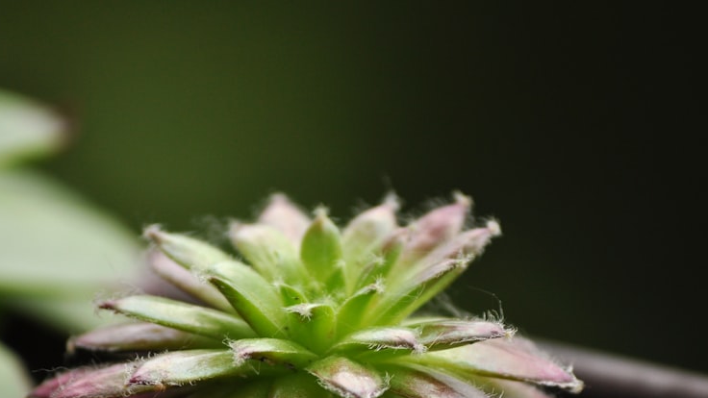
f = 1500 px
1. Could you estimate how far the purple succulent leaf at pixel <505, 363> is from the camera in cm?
14.0 cm.
